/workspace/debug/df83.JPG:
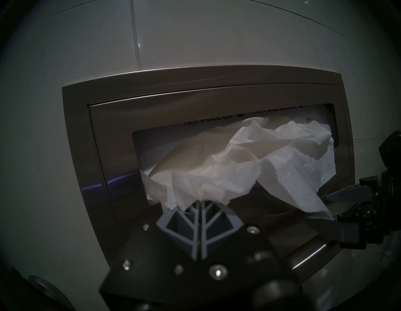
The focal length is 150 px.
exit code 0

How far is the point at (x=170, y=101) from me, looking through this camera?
0.152 m

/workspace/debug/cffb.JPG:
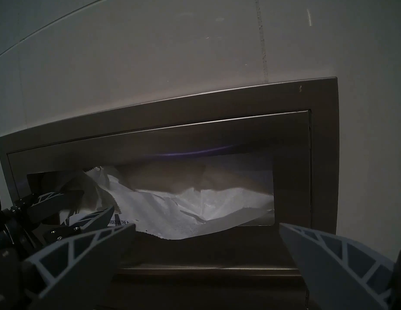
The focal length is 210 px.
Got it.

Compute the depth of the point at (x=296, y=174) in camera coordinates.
0.189 m

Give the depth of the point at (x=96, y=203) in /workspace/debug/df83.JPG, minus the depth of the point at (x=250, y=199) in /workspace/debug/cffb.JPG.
-0.083 m

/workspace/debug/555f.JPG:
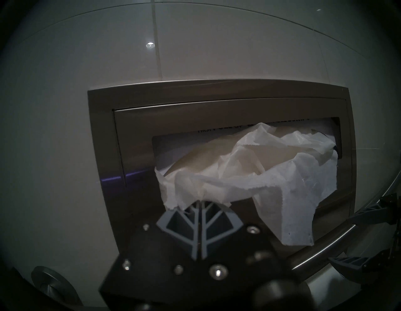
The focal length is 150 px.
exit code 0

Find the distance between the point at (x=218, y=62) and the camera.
0.184 m

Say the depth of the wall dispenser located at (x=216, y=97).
0.178 m

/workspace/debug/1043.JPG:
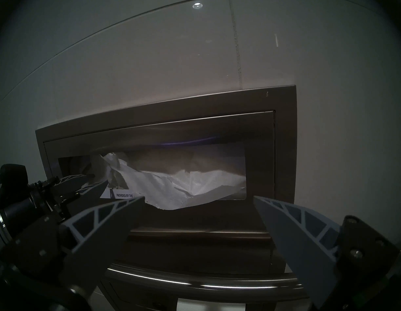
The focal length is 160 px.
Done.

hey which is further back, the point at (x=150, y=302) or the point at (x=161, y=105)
The point at (x=150, y=302)

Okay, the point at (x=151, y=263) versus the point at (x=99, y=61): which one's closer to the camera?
The point at (x=99, y=61)

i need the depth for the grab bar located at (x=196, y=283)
0.190 m

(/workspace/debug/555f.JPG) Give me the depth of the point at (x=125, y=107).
0.154 m

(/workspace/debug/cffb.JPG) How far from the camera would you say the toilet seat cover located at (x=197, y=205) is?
0.224 m

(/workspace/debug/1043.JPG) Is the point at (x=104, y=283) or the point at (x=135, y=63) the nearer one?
The point at (x=135, y=63)

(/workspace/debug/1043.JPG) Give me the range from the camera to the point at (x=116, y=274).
0.213 m

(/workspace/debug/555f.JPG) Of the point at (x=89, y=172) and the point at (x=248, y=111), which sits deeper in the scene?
The point at (x=248, y=111)

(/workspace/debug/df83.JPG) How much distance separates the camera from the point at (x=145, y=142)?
0.157 m

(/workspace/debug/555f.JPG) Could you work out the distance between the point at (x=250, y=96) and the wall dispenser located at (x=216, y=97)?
0.046 m

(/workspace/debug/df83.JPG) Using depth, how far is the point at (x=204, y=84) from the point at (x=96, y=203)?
0.164 m

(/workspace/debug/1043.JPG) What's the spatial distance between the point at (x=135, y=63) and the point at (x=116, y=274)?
0.308 m

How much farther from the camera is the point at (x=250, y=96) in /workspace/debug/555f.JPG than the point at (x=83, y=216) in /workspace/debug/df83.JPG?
0.052 m

